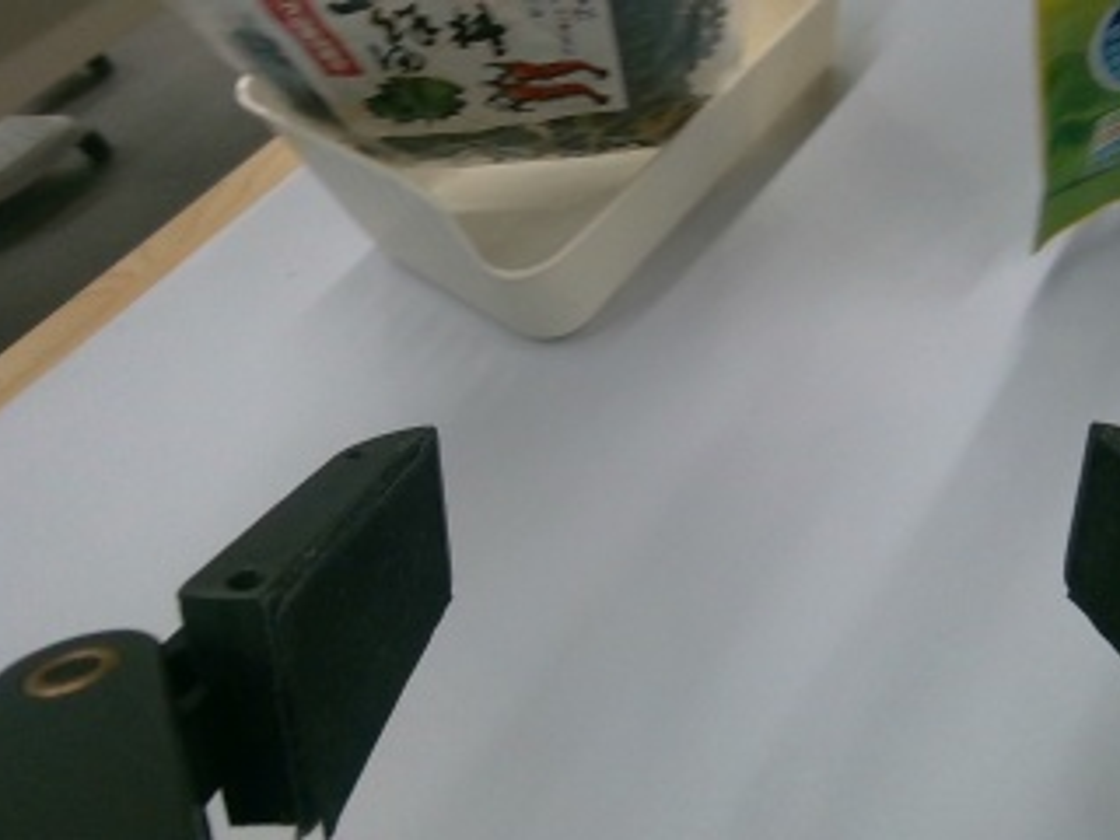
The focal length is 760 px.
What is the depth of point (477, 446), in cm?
29.0
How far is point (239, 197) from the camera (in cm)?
43.0
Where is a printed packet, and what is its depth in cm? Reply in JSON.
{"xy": [498, 78], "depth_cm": 24.7}
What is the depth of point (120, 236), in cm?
143.0
